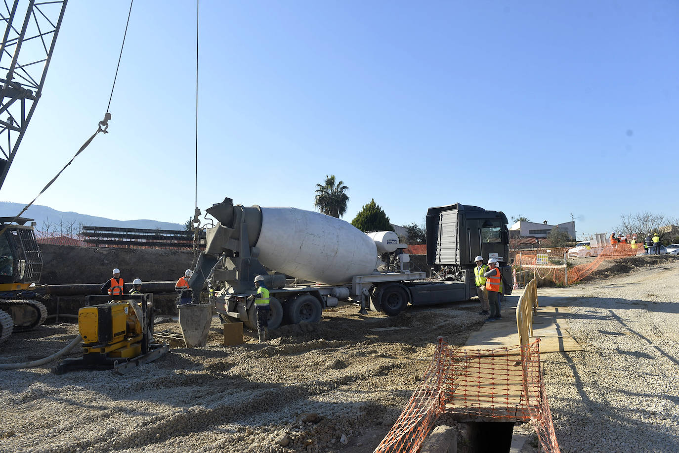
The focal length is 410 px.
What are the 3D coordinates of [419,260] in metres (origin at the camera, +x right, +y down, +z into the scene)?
(5.82, 2.49, 29.97)

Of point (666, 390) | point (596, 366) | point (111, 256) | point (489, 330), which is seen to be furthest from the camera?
point (111, 256)

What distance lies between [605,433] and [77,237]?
30.1 metres

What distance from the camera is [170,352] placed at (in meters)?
8.67

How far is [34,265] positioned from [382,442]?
520 inches

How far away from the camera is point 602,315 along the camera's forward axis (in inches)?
441

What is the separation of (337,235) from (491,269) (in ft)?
14.8

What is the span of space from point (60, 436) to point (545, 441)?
5.33 metres

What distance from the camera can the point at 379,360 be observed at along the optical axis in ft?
25.5

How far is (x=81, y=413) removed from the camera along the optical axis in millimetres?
5277

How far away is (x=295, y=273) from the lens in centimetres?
1248

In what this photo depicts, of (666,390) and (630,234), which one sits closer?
(666,390)

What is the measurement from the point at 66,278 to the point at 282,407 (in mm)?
20867

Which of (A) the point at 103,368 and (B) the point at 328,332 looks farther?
(B) the point at 328,332

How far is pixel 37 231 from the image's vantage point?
840 inches

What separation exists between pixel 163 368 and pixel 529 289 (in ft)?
25.3

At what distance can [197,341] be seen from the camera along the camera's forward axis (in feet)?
31.0

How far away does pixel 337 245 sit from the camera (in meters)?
12.6

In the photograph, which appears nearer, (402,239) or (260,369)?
(260,369)

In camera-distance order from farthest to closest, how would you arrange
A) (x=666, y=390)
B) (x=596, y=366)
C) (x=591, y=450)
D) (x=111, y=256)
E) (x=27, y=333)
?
1. (x=111, y=256)
2. (x=27, y=333)
3. (x=596, y=366)
4. (x=666, y=390)
5. (x=591, y=450)

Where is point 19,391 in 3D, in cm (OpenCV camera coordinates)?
(-484, 250, 625)

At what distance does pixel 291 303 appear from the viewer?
11.3 meters

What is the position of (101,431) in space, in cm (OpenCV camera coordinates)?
(-270, 233, 468)
